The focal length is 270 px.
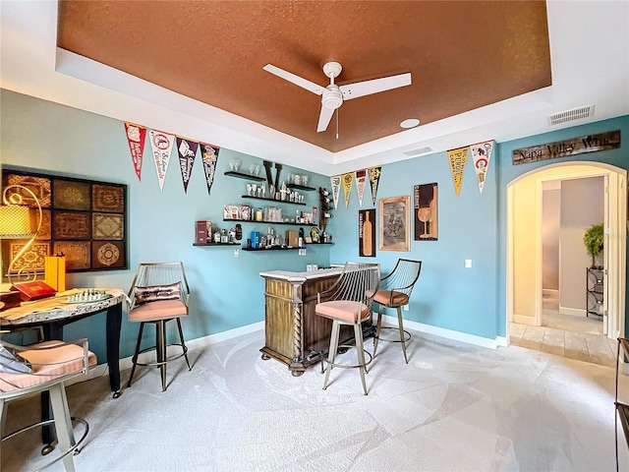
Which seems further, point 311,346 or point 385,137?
point 385,137

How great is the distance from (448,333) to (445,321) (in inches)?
6.7

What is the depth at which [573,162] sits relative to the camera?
2984mm

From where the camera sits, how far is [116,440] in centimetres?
183

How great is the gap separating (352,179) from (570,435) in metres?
4.07

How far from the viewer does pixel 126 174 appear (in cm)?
286

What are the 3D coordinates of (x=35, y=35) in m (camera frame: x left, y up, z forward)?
(1.75, 1.26, 1.71)

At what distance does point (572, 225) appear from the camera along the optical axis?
16.1 feet

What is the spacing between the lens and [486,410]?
214 centimetres

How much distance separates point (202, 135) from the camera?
3.22m

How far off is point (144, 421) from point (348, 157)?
3970 mm

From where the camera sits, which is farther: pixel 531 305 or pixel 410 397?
pixel 531 305

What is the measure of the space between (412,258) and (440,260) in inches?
16.6

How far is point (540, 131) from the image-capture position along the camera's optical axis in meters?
3.11

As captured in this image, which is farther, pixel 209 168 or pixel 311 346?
pixel 209 168

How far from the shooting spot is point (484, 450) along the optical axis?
1.73 metres

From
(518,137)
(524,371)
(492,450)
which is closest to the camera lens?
(492,450)

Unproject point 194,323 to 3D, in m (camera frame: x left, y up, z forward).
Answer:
(1.49, -1.07, 3.35)

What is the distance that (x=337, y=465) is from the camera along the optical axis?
63.9 inches

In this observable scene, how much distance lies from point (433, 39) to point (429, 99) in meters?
0.92

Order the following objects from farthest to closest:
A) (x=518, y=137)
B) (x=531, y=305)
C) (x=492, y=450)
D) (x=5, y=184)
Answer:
1. (x=531, y=305)
2. (x=518, y=137)
3. (x=5, y=184)
4. (x=492, y=450)

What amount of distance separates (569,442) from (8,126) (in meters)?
4.83

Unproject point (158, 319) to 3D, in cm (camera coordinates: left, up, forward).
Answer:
(140, -75, 244)
